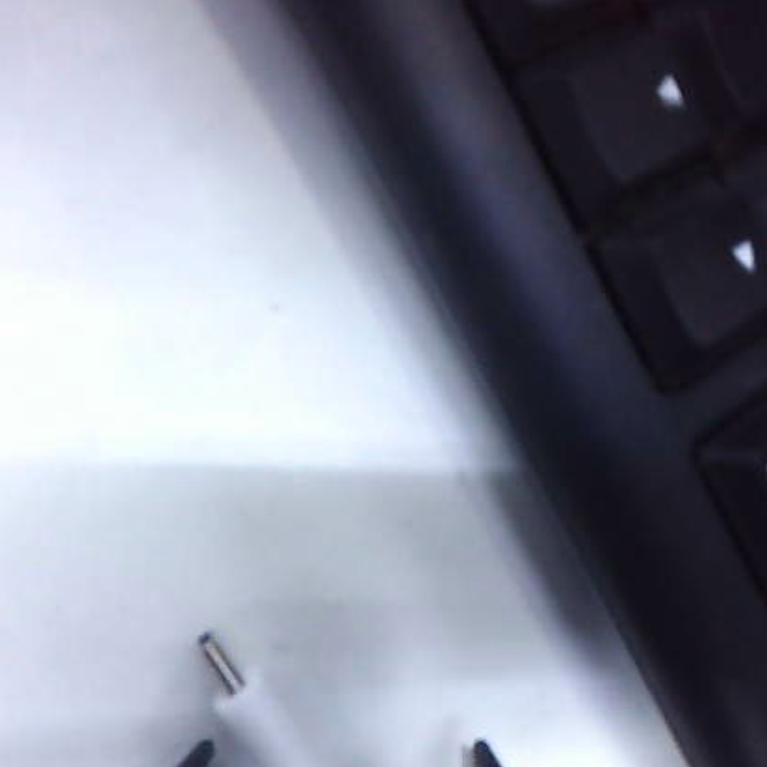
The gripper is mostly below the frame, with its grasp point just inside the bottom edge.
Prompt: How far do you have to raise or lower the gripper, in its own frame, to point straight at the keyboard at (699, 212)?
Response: 5.2 centimeters up

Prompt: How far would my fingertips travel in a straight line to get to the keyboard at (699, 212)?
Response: 7.3 centimeters

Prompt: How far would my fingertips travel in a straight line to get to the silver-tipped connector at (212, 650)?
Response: 2.0 centimeters

